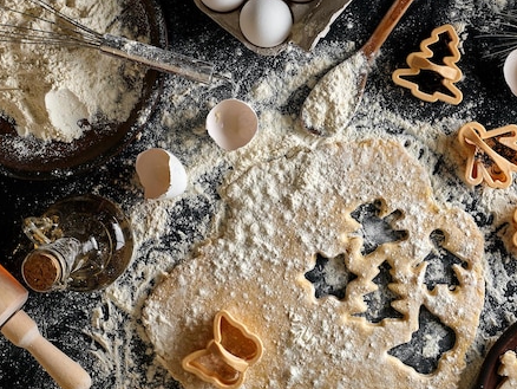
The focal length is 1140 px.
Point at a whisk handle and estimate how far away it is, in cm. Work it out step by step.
Location: (162, 59)
Edges: (103, 41), (230, 80)
Span in pixels = √((230 − 103)² + (80 − 41)²) = 133 px
Actual span ≈ 10.9 cm
Depth = focal length × actual span / span in pixels = 1140 × 10.9 / 133 = 93.4 cm
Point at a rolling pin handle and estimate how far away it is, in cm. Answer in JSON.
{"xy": [47, 355], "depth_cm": 93.8}
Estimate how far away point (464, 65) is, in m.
0.994
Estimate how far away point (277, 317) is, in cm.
98.5
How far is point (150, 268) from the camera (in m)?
0.992
